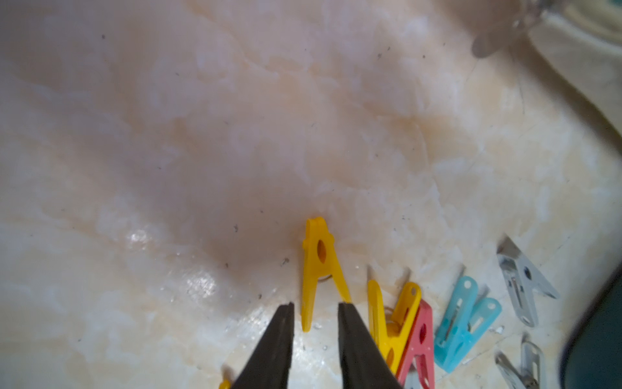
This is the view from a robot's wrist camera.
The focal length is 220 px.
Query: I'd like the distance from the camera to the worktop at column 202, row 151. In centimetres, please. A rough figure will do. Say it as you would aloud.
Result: Eleven centimetres
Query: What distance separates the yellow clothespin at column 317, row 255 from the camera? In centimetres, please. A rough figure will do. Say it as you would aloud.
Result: Twelve centimetres
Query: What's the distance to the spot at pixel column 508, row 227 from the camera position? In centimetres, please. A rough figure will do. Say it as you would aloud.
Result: Sixteen centimetres
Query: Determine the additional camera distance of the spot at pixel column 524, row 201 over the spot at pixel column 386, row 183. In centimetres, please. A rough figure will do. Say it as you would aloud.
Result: Three centimetres
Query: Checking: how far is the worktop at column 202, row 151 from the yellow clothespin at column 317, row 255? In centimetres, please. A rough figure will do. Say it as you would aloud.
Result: Eight centimetres
